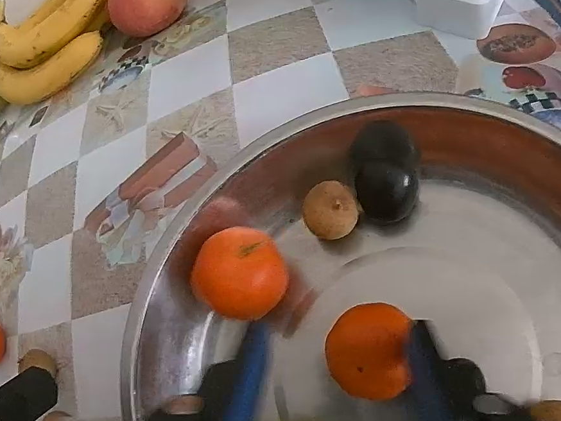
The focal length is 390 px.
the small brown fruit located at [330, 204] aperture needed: 0.024 meters
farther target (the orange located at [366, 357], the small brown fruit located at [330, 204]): The small brown fruit
